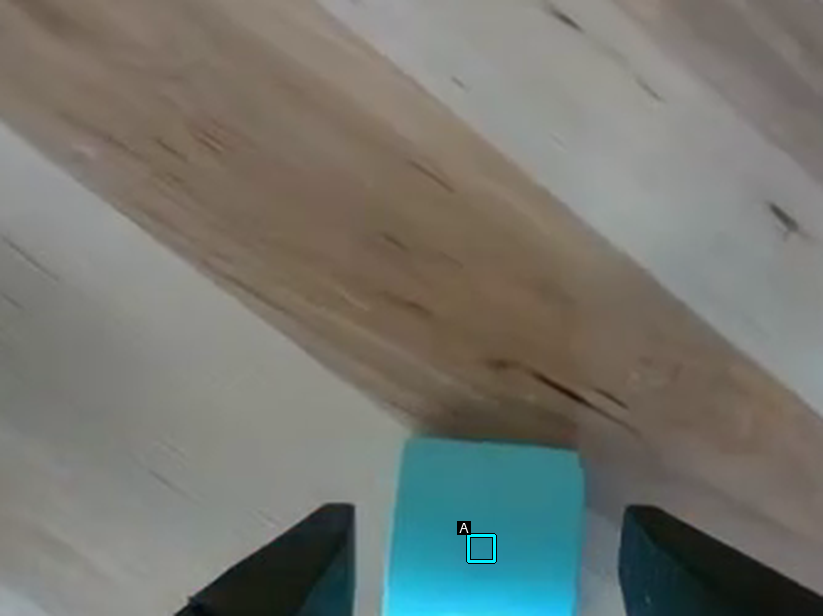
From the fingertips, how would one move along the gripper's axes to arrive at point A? 0.2 centimetres left, 0.7 centimetres down and 1.1 centimetres forward, gripper frame.
